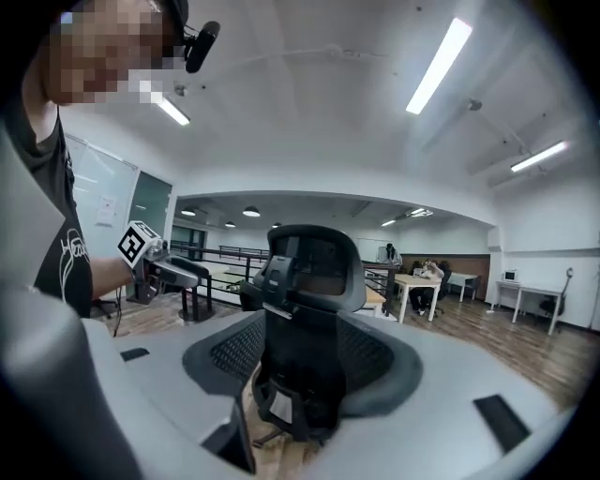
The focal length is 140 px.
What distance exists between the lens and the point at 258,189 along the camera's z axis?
8.197 feet

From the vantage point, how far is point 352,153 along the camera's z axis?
2.364 meters

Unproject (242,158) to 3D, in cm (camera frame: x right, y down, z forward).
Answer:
(-117.3, -174.2, 258.4)

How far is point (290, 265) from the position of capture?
324 millimetres

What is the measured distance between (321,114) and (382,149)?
1423 millimetres

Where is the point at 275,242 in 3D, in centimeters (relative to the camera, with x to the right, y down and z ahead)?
(-7.3, -0.1, 43.4)

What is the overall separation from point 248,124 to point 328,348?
370.3 centimetres

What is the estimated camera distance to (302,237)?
1.187ft

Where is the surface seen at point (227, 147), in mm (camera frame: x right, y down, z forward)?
(-1593, -2120, 2620)

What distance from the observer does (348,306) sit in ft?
0.931

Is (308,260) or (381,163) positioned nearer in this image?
(308,260)

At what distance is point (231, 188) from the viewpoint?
257.2 centimetres

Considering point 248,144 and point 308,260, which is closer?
point 308,260

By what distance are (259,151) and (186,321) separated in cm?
323.2

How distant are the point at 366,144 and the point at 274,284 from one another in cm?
317.1

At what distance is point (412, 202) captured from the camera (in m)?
2.198

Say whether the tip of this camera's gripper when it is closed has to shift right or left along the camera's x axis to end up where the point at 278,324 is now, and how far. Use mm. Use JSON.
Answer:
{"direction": "left", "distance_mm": 47}

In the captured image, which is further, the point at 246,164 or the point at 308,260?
the point at 246,164

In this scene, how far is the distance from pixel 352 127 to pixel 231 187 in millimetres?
2719

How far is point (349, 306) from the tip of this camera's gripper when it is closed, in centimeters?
22.8

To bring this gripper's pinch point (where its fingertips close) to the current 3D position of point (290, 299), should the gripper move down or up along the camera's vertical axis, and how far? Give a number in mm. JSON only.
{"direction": "down", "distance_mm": 79}

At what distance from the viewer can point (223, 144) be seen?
103.29 inches

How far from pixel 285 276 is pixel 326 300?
4.25 inches

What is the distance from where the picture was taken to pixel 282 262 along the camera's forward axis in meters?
0.335

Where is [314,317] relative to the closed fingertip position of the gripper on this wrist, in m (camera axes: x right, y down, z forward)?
(0.042, 0.113, 0.185)
